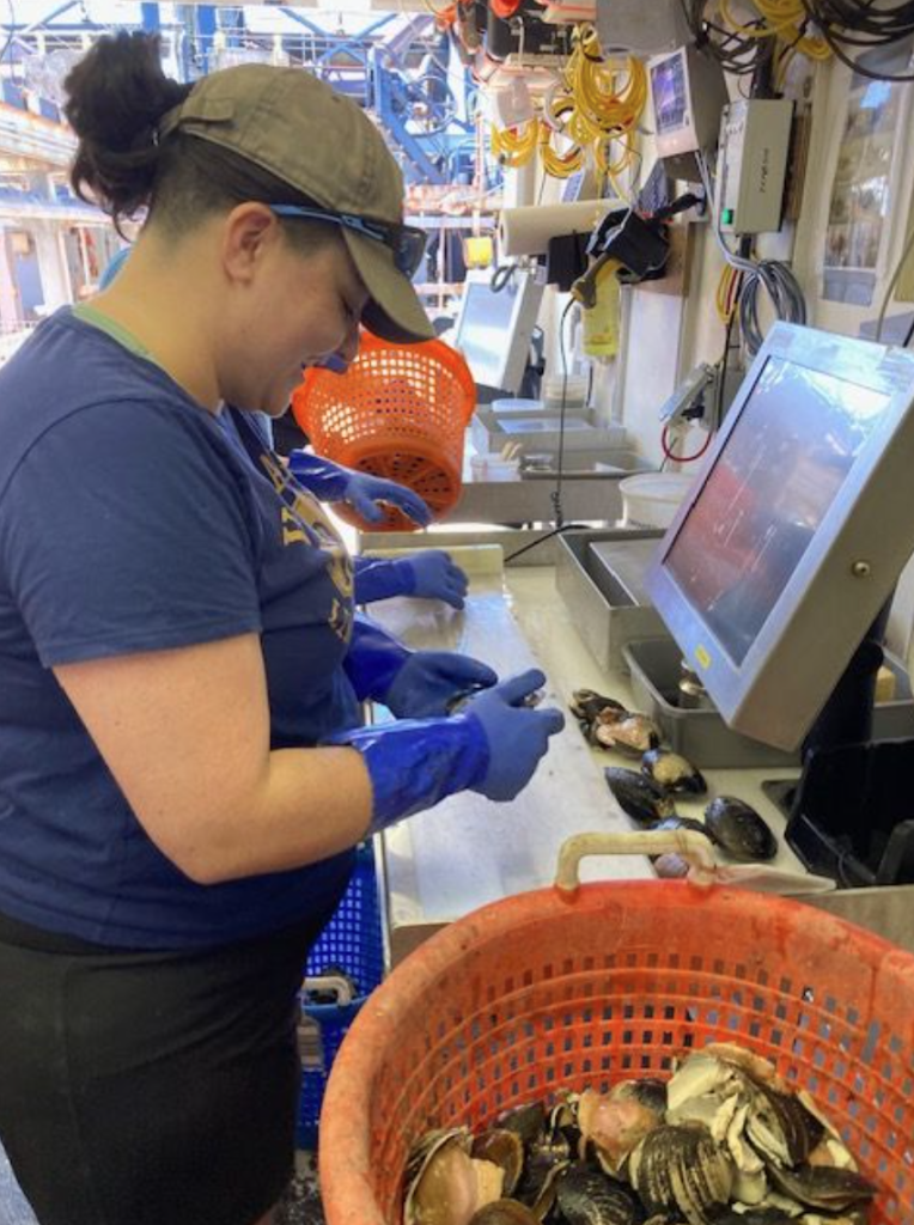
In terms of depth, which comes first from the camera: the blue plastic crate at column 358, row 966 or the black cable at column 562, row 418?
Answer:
The blue plastic crate.
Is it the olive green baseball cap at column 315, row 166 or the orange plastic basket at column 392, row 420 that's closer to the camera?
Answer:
The olive green baseball cap.
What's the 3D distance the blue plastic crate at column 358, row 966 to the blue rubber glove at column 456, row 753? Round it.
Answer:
73 cm.
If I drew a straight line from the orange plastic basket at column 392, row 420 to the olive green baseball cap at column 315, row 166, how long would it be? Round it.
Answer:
103 cm.
